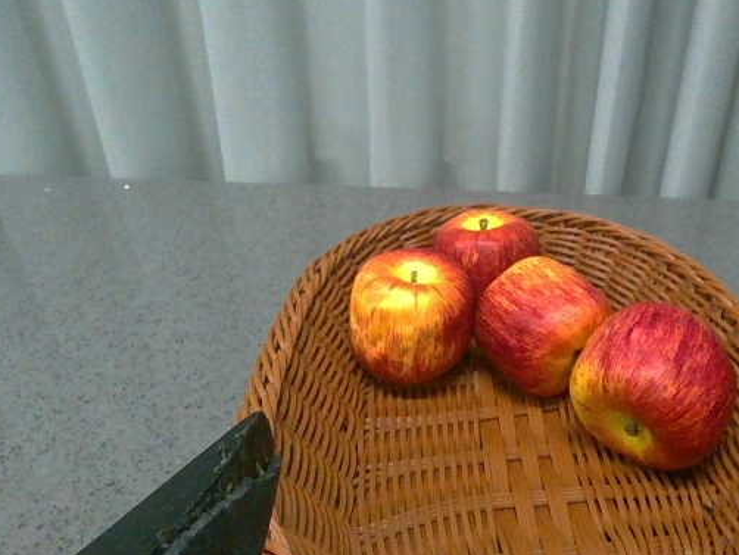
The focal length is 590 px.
How far do the fingertips need to slide left or right to match up with the brown woven wicker basket at <451, 508>? Report lengths in centimetres. Tell me briefly.
Answer: Roughly 1.1 cm left for the brown woven wicker basket at <451, 508>.
Along the gripper's pointing direction, would the brown woven wicker basket at <451, 508> lie beyond a 5 cm advance? (yes/no)
Answer: yes
